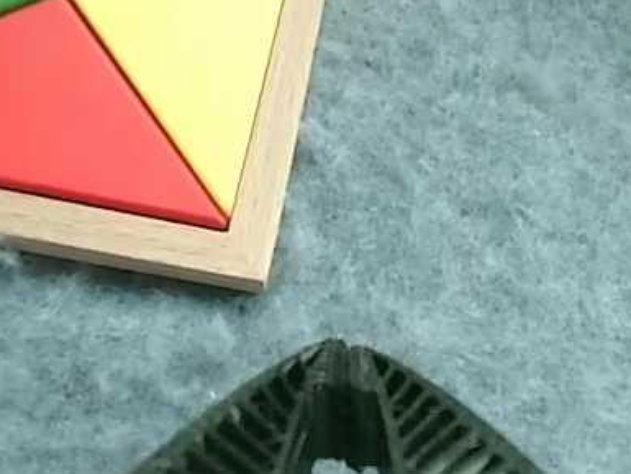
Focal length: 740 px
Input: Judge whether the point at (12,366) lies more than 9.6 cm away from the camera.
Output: Yes
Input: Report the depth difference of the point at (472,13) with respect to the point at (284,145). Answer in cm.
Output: 3.1 cm
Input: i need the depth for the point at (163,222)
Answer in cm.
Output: 16.2 cm
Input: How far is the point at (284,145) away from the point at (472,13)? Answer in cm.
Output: 7.3 cm
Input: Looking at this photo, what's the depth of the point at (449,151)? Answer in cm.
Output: 18.5 cm
